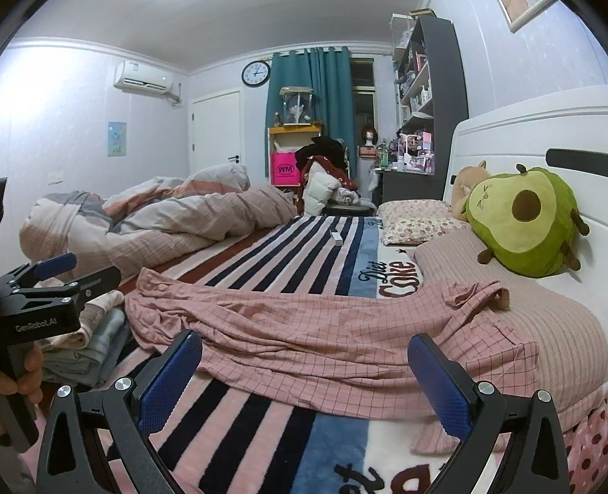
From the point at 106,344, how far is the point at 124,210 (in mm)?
648

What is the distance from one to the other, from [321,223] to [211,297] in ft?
2.77

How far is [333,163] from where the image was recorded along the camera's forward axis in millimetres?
2148

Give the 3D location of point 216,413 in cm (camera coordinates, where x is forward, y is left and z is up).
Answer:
(24.9, 11.3, -21.3)

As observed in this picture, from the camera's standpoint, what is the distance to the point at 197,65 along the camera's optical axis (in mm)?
2656

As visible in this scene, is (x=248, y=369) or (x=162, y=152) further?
(x=162, y=152)

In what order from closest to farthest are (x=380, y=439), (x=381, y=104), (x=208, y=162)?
(x=380, y=439) < (x=381, y=104) < (x=208, y=162)

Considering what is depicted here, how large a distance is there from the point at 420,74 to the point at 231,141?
257.3cm

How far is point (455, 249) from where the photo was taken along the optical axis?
0.57 meters

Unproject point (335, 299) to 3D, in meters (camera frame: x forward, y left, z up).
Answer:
(0.534, -0.070, -0.117)

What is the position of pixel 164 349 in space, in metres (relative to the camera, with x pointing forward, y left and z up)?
(0.338, 0.235, -0.169)

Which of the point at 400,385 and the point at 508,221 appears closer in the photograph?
the point at 400,385

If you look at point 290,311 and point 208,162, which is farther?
point 208,162

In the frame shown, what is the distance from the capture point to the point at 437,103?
117.9 centimetres

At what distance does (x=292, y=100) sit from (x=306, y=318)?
284.2cm

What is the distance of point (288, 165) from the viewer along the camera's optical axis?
2.77 m

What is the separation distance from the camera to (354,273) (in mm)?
671

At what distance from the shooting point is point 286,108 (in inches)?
105.25

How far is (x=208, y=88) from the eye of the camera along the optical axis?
287.2 cm

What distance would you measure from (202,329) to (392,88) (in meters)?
3.24

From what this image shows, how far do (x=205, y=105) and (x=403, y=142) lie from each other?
9.089 feet

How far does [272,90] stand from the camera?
266.9 cm

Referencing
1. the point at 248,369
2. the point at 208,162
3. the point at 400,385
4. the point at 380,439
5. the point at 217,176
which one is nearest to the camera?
the point at 380,439
